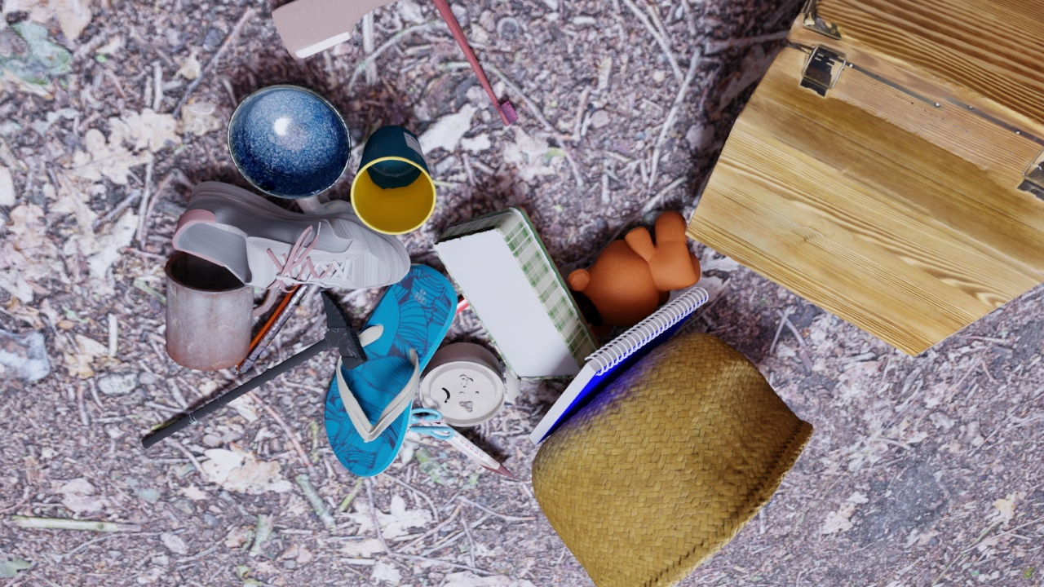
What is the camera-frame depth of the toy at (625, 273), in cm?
86.6
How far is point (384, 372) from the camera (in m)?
0.85
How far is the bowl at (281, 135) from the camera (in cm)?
73.7
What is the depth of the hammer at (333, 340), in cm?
89.2
